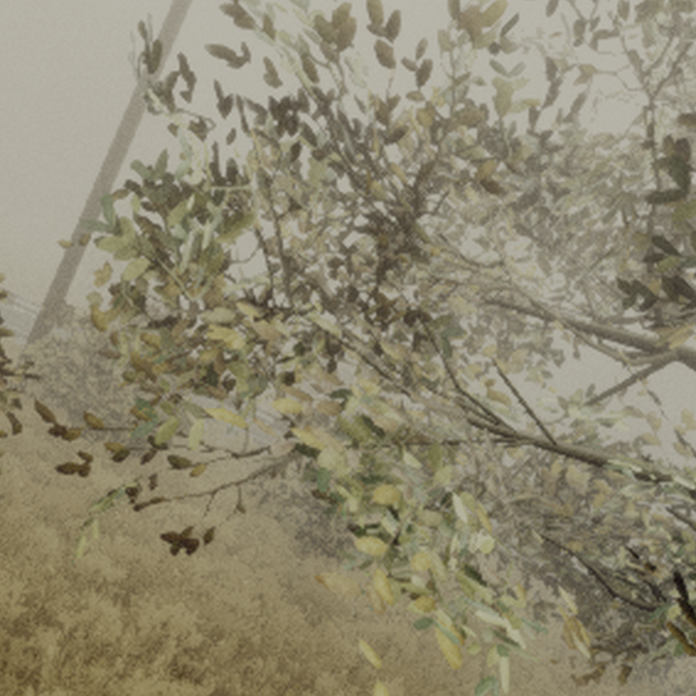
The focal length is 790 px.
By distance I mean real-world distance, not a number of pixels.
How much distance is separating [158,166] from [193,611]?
13.9 ft

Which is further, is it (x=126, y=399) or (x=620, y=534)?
(x=126, y=399)

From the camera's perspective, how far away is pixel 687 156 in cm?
498

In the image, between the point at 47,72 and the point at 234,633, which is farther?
the point at 47,72

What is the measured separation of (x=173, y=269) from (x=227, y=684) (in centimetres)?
403

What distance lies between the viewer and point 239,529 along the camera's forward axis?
11.5 metres

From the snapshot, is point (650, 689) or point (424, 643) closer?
point (424, 643)

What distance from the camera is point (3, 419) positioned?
10.4m

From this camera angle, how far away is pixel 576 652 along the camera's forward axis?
1489 cm

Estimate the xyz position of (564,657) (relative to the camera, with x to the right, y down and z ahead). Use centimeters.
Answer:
(394, 580, 1447)

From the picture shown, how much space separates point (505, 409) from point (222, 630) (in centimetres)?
353

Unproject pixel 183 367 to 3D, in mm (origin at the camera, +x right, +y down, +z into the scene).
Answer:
(-1042, 143, 4837)

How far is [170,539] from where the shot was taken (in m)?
5.02

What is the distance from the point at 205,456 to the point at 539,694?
733 cm

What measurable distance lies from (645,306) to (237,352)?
256cm

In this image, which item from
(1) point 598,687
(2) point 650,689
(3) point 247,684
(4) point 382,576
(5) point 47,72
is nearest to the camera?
(4) point 382,576

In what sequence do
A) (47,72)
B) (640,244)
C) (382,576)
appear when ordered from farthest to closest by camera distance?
(47,72)
(640,244)
(382,576)

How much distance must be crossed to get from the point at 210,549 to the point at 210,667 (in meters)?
2.84

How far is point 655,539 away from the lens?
6.83 m
